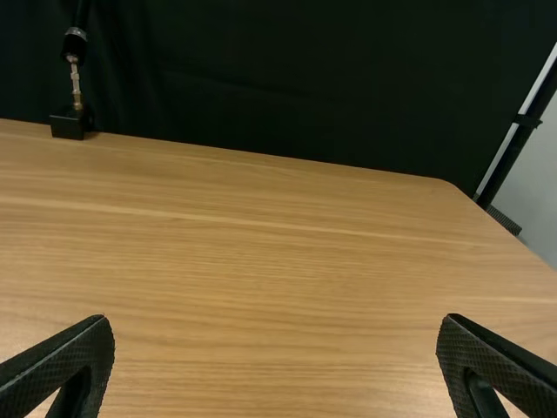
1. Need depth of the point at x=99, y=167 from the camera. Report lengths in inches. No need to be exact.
19in.
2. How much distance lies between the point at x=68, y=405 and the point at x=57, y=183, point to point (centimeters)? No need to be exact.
41cm.
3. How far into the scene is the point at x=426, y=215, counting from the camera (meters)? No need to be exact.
0.53m.
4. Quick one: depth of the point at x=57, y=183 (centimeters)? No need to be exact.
42cm.
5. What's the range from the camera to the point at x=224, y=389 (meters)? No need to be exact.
0.24m.
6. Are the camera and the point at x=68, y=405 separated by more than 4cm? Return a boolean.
True
